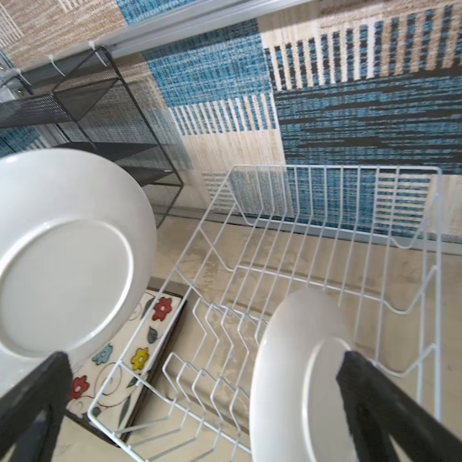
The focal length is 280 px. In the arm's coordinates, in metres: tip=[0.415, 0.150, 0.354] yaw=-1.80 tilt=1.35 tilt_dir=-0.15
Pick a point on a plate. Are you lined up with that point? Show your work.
Plate: pixel (23, 259)
Where the gripper would land if lowered vertically: below the picture
Gap right in the picture ≈ -0.141 m
Gap up in the picture ≈ 0.090 m
Picture right, in the arm's axes = (cos(yaw), sin(yaw)) = (cos(-1.80), sin(-1.80)) = (-0.227, -0.974)
Picture up, in the arm's axes = (-sin(yaw), cos(yaw)) = (0.974, -0.227)
Move = gap right × picture right + gap up × picture up = -0.141 × (-0.227, -0.974) + 0.090 × (0.974, -0.227) = (0.120, 0.117) m
Target = tip + move = (0.415, 0.150) + (0.120, 0.117) = (0.535, 0.267) m
Distance to move = √(0.120² + 0.117²) = 0.168 m
Lined up (within 0.02 m)? 0.168 ≥ 0.02, so no
